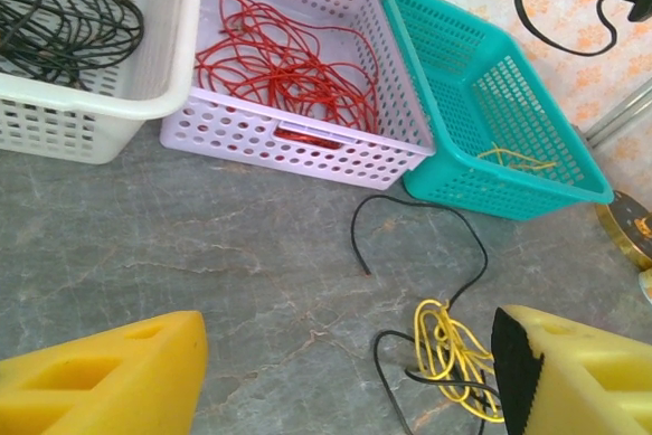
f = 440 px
Taken left-right from the claw, the white basket near <53, 121> is located 18.8 cm to the left.
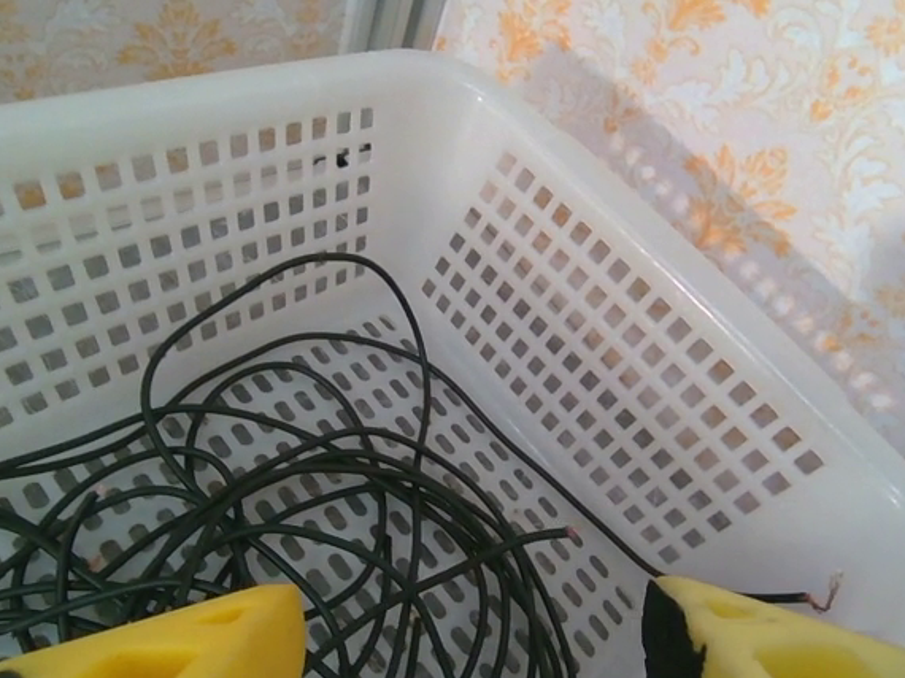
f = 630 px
Taken left-right from the claw, the white basket near <118, 210> is located 10.7 cm to the left.
